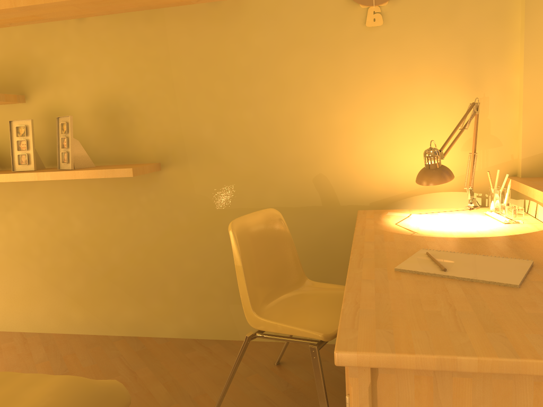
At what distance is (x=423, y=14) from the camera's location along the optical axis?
2081 mm

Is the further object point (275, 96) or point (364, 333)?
point (275, 96)

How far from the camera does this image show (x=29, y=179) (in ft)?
7.52

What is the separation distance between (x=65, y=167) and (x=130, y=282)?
71 centimetres

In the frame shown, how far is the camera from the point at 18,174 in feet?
7.55

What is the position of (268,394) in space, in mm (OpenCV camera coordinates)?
(-12, 814, 2007)

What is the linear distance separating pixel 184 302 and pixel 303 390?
0.86 meters

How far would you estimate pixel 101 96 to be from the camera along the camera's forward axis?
2.47 m

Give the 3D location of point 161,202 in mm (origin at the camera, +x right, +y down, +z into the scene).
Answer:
(-581, -4, 2494)

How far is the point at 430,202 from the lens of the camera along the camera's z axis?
7.24 ft

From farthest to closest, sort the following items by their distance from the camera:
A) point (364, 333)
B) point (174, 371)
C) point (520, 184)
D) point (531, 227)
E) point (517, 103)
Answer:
point (174, 371) > point (517, 103) > point (520, 184) > point (531, 227) > point (364, 333)

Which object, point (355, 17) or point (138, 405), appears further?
point (355, 17)

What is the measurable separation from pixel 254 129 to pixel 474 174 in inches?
40.6

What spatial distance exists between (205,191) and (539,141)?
1560 mm

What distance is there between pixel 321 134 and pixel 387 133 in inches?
12.2

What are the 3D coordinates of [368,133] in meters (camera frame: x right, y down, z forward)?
(0.46, -0.33, 2.21)

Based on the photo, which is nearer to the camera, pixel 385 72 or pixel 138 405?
pixel 138 405

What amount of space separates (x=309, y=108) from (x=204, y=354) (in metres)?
1.34

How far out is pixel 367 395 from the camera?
2.82 feet

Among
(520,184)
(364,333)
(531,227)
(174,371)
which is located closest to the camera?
(364,333)

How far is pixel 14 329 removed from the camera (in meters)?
2.83

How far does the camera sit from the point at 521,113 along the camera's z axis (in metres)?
2.03

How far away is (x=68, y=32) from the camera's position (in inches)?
96.2
